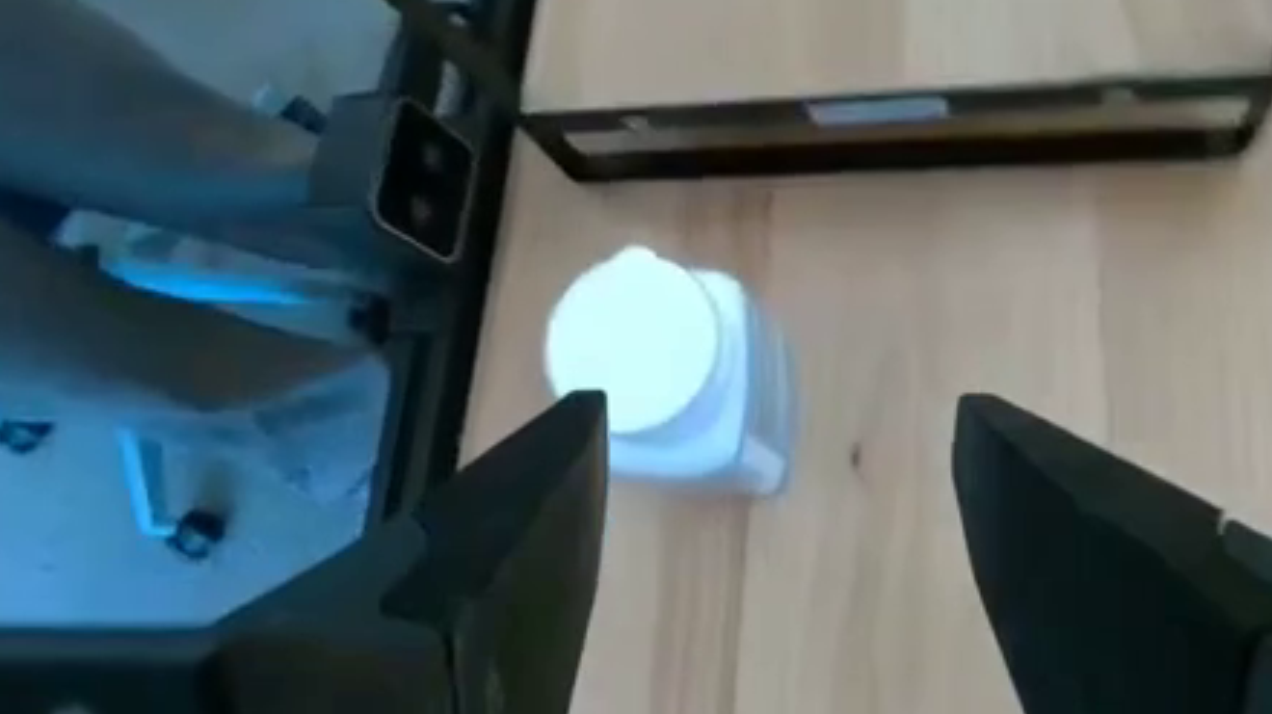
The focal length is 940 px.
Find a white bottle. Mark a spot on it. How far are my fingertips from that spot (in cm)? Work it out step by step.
Where the fingertips would meet: at (791, 418), depth ≈ 10.9 cm
White bottle: at (660, 330), depth ≈ 19.9 cm
Ahead = object depth − fingertip depth = 19.9 − 10.9 = 9.0 cm
Right of the fingertips ≈ -1.9 cm
Down from the fingertips ≈ -0.3 cm
Distance = √(ahead² + right² + down²) = √(9.0² + (-1.9)² + (-0.3)²) = 9.2 cm
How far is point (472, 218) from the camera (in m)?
0.312
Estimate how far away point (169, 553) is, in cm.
127.0
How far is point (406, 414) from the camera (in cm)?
30.4
